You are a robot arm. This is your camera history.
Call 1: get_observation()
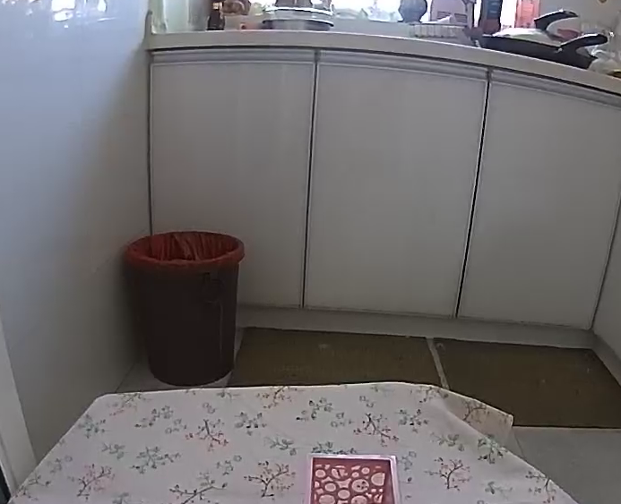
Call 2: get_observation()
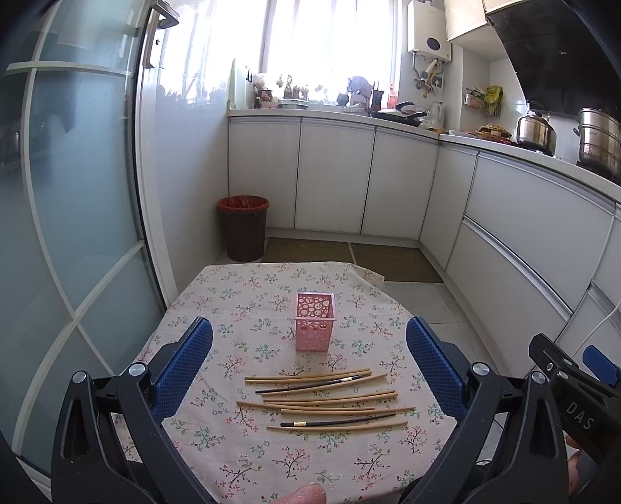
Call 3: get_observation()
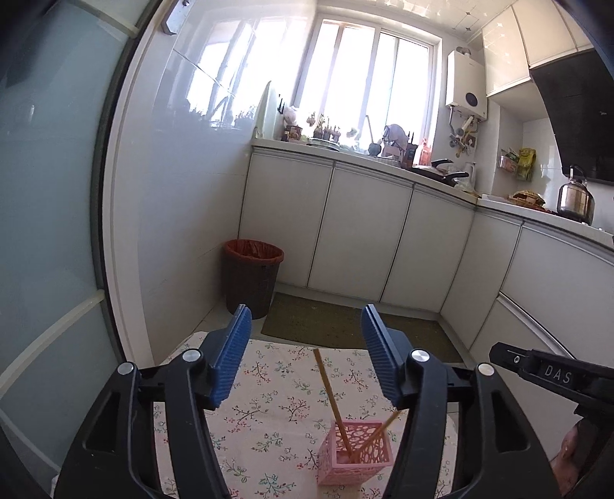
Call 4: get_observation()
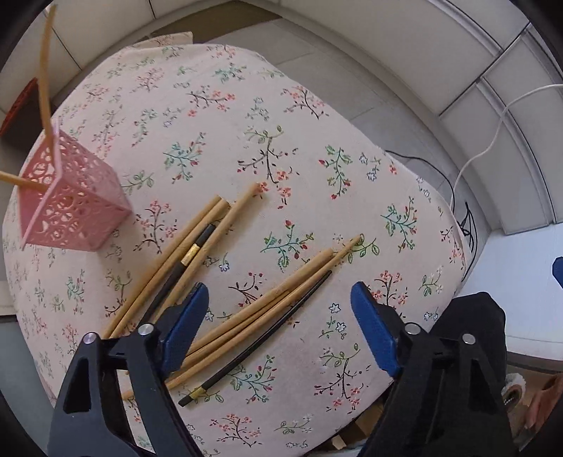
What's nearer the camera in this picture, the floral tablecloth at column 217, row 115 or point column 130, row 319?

point column 130, row 319

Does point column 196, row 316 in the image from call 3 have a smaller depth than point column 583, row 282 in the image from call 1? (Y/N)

Y

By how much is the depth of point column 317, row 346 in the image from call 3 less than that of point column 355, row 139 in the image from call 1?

1.3 ft

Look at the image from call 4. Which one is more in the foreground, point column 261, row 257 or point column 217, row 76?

point column 261, row 257

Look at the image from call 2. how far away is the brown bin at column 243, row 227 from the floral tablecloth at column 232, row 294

1.9 ft

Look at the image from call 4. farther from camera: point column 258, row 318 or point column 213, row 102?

point column 213, row 102

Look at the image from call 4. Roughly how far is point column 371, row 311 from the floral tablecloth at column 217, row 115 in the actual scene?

0.7 ft

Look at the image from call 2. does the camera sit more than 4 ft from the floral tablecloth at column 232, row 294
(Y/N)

N

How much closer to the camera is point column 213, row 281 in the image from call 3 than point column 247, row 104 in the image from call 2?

1.2 ft

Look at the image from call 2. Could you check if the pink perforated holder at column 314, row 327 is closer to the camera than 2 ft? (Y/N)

Y

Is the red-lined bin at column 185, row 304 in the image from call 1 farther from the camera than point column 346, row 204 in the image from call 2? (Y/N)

N

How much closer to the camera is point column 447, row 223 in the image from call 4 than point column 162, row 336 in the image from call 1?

3.2 ft

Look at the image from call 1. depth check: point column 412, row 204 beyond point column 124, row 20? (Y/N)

Y

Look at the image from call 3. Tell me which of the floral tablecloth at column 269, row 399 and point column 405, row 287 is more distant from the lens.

point column 405, row 287

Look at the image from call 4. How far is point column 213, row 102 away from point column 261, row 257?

0.6 ft

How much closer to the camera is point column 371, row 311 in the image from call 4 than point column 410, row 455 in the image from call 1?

1.7 ft

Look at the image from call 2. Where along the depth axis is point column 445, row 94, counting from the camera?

4.5 ft

